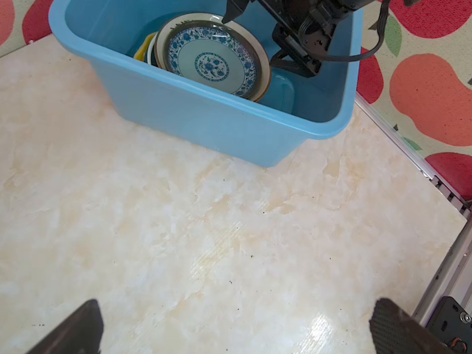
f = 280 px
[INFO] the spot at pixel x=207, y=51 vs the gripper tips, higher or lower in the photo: higher
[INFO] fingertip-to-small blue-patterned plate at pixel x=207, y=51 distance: 41 centimetres
